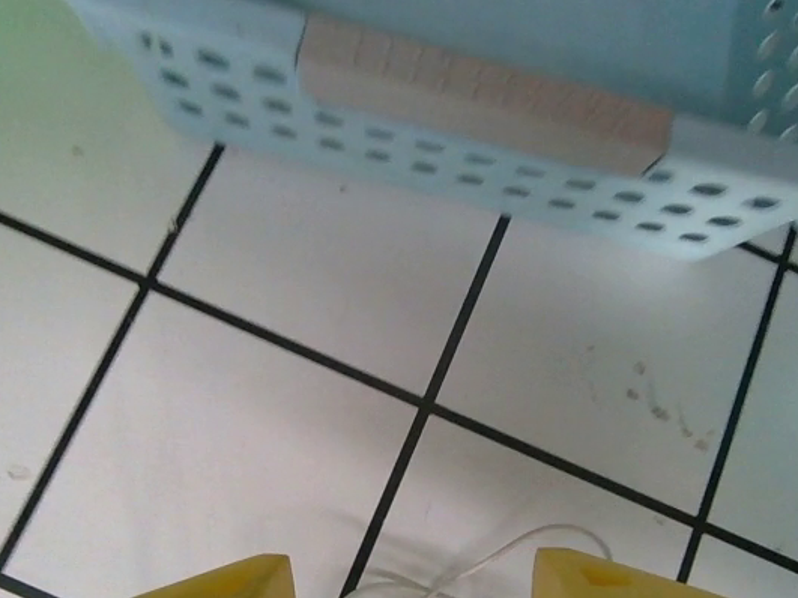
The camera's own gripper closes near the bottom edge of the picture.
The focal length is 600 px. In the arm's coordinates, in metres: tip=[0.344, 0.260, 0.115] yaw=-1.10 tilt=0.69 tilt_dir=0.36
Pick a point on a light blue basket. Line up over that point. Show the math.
Light blue basket: pixel (770, 80)
Where the gripper would land: (383, 540)
Gap right in the image ≈ 0.128 m
Gap up in the image ≈ 0.144 m
Image right, in the arm's axes = (cos(yaw), sin(yaw)) = (cos(-1.10), sin(-1.10)) = (0.454, -0.891)
Image up, in the arm's axes = (-sin(yaw), cos(yaw)) = (0.891, 0.454)
Move = gap right × image right + gap up × image up = 0.128 × (0.454, -0.891) + 0.144 × (0.891, 0.454) = (0.186, -0.049) m
Goal = tip + move = (0.344, 0.260) + (0.186, -0.049) = (0.530, 0.211) m
Length of the move = √(0.186² + (-0.049)²) = 0.192 m
Lined up to begin with (within 0.02 m)? 0.192 ≥ 0.02, so no
